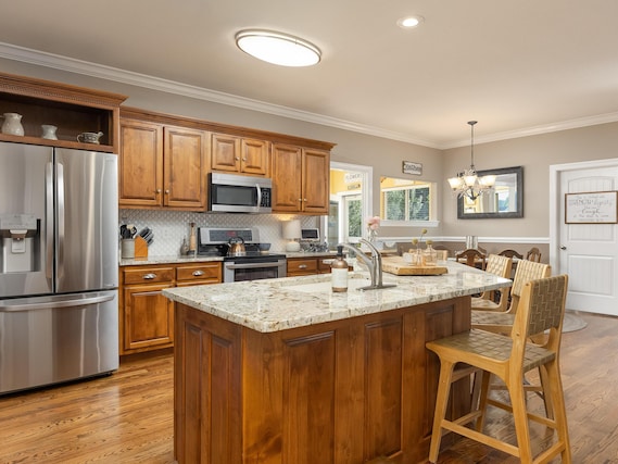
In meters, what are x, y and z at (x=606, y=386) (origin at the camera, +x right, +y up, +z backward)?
(2.21, -1.14, -3.17)

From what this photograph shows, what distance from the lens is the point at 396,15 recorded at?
2.92 meters

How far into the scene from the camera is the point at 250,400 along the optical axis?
1.52 meters

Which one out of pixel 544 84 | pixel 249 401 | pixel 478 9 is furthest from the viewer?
pixel 544 84

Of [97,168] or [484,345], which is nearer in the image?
[484,345]

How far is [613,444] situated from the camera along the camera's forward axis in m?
2.33

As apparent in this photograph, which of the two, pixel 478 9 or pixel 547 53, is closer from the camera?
pixel 478 9

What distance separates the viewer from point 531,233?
6242 mm

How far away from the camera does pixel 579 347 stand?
4168mm

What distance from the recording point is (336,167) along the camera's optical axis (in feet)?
18.9

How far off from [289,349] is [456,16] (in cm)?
258

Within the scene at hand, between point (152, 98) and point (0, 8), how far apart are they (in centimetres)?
148

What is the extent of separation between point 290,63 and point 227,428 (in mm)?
2809

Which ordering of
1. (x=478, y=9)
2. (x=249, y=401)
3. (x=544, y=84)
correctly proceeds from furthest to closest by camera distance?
1. (x=544, y=84)
2. (x=478, y=9)
3. (x=249, y=401)

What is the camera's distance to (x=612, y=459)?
7.17ft

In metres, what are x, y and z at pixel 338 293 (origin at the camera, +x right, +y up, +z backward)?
(0.14, -0.29, -1.98)

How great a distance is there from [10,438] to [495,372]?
2.61 m

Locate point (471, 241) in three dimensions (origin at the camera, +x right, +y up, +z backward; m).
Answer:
(2.50, -0.15, -6.53)

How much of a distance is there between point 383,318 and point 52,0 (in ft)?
9.40

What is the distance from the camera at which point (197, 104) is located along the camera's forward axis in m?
4.50

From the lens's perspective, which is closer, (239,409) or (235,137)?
(239,409)

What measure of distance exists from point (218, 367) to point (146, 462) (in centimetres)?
88

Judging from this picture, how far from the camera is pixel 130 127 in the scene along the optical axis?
3.75 meters
